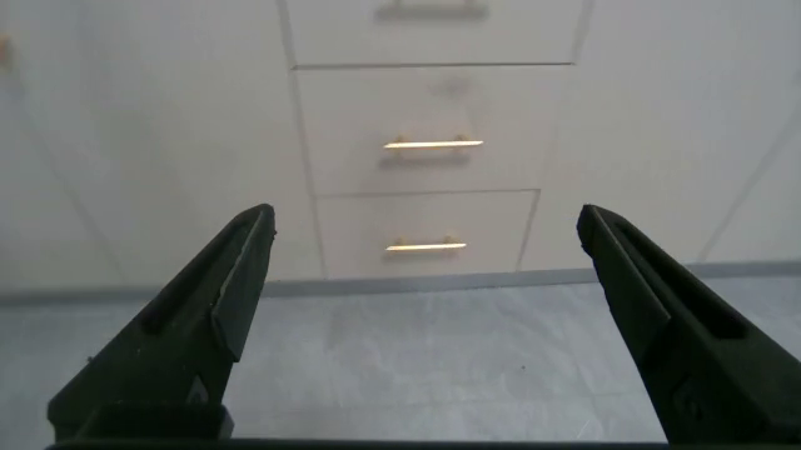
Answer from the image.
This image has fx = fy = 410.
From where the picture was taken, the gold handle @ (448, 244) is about twenty-eight inches away.
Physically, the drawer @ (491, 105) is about fourteen inches in length.
